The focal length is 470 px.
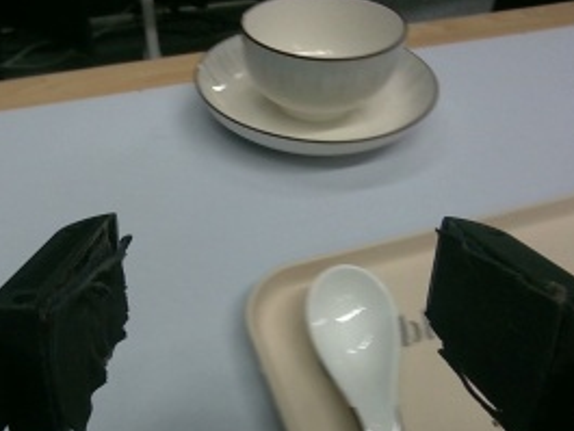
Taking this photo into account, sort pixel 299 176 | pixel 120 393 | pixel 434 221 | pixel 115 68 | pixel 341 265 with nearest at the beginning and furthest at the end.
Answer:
pixel 120 393, pixel 341 265, pixel 434 221, pixel 299 176, pixel 115 68

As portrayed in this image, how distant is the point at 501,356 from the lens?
82 mm

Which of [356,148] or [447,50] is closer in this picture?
[356,148]

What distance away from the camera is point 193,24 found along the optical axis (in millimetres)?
2027

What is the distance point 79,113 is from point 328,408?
0.298 m

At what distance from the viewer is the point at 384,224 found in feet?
0.975

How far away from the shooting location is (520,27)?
1.922 feet

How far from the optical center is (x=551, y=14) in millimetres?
619

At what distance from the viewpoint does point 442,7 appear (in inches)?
89.95

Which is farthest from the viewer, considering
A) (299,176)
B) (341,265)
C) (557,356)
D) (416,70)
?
(416,70)

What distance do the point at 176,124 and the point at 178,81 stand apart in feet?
0.355

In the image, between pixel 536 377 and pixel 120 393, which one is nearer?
pixel 536 377

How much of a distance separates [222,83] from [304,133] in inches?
3.16

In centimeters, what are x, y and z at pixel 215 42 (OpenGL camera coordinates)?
(-29.3, 70.1, -190.5)

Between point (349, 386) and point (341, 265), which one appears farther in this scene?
point (341, 265)

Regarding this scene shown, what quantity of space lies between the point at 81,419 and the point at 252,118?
0.304m

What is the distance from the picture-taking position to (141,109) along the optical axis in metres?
0.375

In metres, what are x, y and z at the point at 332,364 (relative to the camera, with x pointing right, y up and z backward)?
(0.020, -0.067, -0.212)

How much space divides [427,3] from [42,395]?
255.6cm

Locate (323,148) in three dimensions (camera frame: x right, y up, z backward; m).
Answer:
(0.023, 0.043, -0.309)

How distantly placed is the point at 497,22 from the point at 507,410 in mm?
614

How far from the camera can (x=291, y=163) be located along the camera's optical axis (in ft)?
1.101

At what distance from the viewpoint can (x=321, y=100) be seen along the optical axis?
1.045 feet
